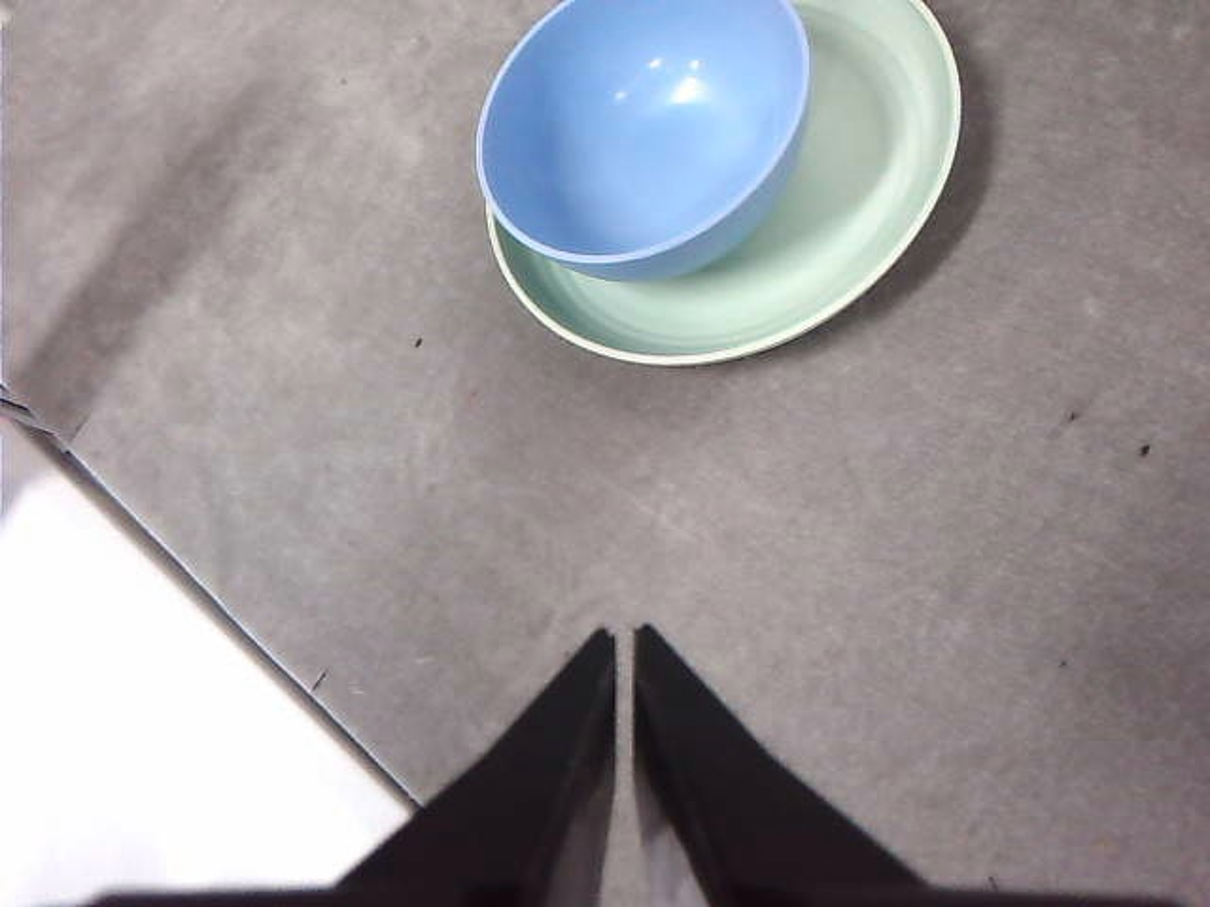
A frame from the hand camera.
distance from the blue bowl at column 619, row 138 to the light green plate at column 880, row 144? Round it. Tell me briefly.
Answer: Estimated: 0.11 meters.
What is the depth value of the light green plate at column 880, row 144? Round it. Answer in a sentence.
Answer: The light green plate at column 880, row 144 sits about 0.35 meters away.
